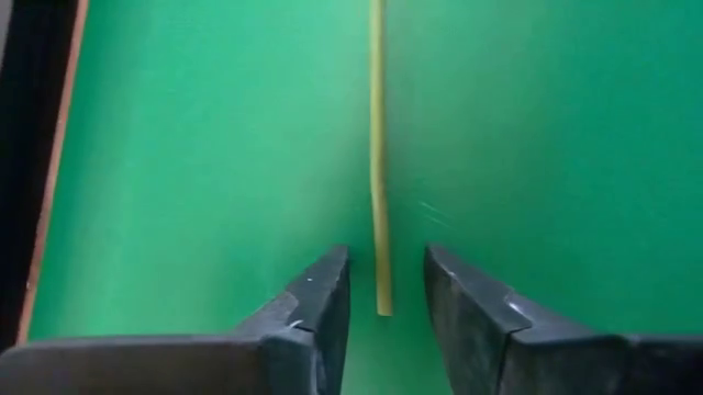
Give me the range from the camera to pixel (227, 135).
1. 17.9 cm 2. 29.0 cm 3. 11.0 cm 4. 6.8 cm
3.
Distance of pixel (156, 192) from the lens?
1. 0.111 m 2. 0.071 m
1.
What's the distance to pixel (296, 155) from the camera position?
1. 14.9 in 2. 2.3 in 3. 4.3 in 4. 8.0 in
3.
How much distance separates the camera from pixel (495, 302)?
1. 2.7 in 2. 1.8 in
1.
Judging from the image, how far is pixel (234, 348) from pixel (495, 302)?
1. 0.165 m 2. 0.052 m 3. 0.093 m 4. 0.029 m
2.
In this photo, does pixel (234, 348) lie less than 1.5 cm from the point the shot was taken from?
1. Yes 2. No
2.
